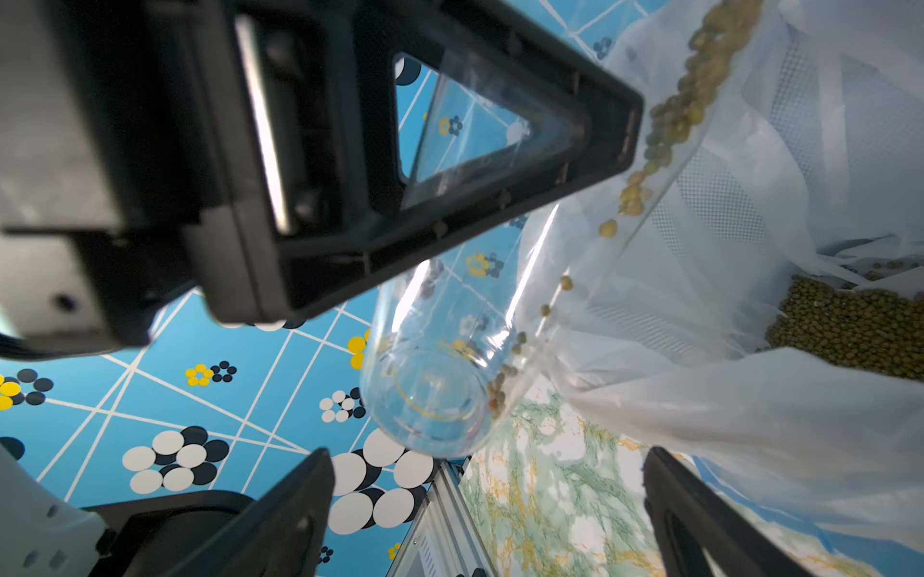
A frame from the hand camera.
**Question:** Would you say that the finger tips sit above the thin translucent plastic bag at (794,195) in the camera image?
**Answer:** No.

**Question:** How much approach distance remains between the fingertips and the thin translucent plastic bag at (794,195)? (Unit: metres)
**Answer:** Roughly 0.191m.

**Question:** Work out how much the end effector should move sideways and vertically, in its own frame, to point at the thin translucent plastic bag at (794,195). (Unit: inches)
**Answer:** 9.5in right, then 1.3in up.

